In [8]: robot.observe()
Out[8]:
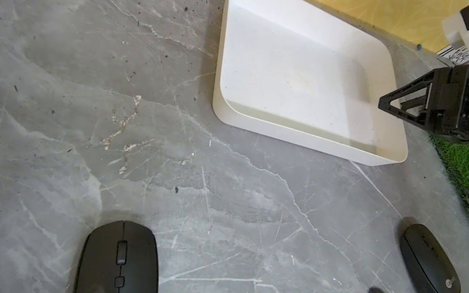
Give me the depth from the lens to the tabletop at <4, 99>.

around 8.9 inches

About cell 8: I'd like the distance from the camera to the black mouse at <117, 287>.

around 7.7 inches

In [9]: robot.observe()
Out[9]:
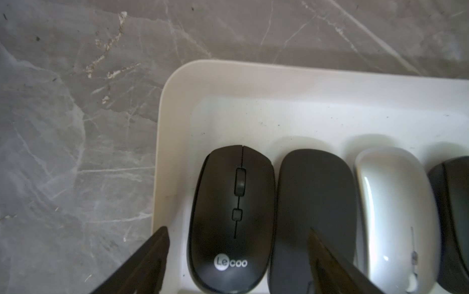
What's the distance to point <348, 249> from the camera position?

around 4.7 inches

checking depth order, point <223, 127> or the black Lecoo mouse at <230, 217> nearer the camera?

the black Lecoo mouse at <230, 217>

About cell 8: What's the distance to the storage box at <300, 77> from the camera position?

around 15.5 inches

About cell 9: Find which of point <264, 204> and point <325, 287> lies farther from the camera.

point <264, 204>

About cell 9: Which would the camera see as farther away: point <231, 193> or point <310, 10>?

point <310, 10>

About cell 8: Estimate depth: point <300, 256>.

around 11.9 inches

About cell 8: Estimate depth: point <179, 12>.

around 13.2 inches

